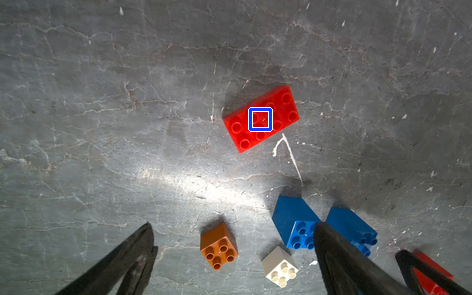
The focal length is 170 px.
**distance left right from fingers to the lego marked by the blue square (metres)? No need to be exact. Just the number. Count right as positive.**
+0.02

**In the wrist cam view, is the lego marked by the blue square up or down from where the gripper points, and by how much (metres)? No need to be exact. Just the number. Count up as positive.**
+0.04

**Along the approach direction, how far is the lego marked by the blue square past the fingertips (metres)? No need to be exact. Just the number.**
0.08

